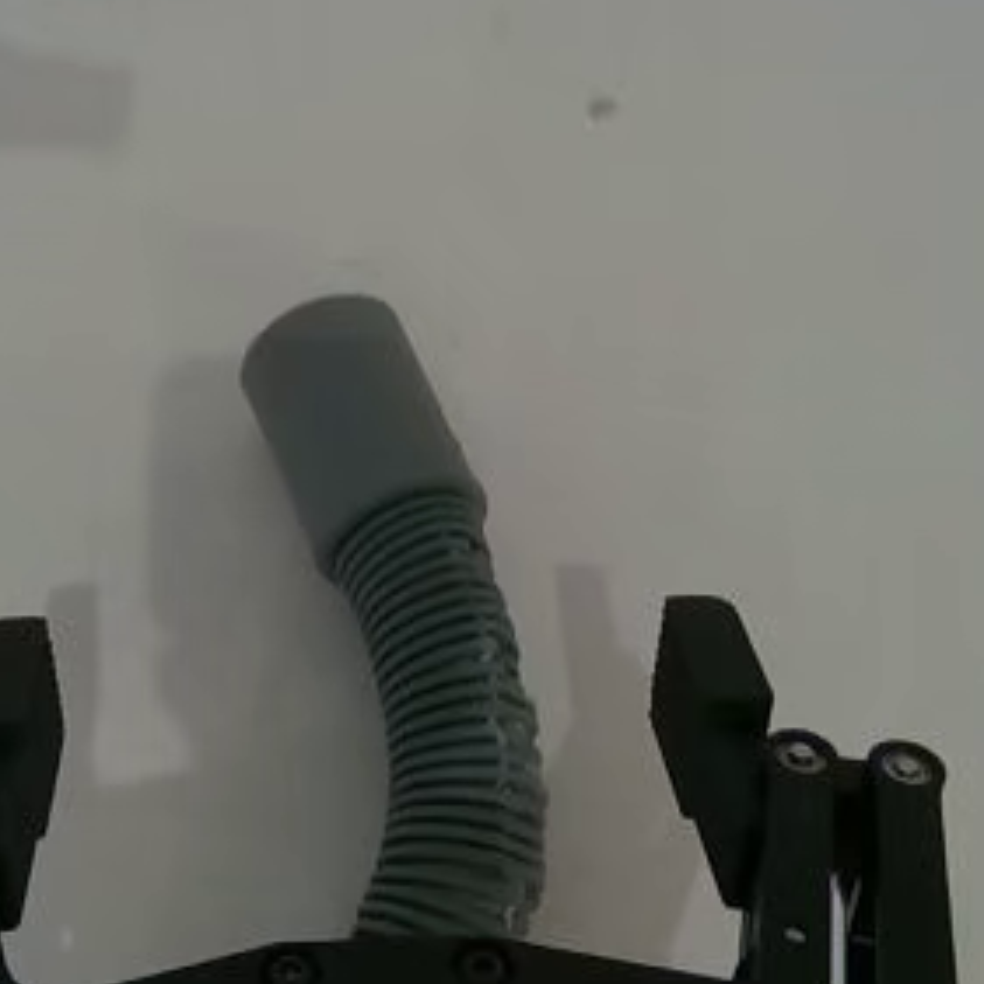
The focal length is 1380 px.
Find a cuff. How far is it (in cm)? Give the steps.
Location: (355, 397)
Edge pixels: (276, 461), (434, 393)
Apparent size = sqrt((434 - 276)^2 + (461 - 393)^2) = 172 px
Real size: about 2.4 cm
Depth = focal length * real size / apparent size = 1380 * 2.4 / 172 = 19.3 cm
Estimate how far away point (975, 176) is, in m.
0.231
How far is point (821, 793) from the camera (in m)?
0.148
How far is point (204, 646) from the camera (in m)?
0.201
